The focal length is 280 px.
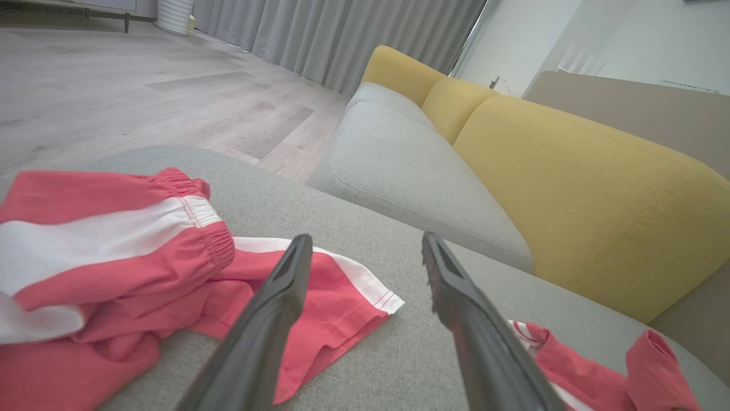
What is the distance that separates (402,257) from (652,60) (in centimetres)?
176.6

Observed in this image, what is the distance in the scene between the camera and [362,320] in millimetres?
213

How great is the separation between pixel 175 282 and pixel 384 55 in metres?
2.902

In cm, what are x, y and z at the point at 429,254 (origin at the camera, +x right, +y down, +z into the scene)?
(2.2, 1.3, 9.6)

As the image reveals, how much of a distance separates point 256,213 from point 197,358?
16.7 cm

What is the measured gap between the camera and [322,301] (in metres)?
0.216

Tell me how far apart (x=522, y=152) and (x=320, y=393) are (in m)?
1.019

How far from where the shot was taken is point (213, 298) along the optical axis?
17.1cm

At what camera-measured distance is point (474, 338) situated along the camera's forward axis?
0.213 feet

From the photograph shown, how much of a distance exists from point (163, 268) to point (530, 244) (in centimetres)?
82.9

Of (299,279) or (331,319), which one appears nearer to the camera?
(299,279)

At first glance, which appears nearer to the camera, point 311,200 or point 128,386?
point 128,386

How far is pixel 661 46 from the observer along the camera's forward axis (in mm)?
1192

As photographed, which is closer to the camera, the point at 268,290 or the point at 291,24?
the point at 268,290

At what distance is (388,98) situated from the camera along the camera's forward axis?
192.3 centimetres

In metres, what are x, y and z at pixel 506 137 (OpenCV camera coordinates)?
(0.553, -0.314, 1.081)

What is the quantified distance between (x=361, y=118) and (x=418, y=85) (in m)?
1.870

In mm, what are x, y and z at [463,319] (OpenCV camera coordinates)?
(25, 26, 71)

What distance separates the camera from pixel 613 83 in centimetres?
108.0

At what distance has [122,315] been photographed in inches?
5.35

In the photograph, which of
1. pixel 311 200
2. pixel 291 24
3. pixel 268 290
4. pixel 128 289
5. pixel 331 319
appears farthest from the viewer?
pixel 291 24

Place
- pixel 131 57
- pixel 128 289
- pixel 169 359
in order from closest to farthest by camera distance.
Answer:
1. pixel 128 289
2. pixel 169 359
3. pixel 131 57

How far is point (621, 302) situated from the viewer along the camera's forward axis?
2.033ft
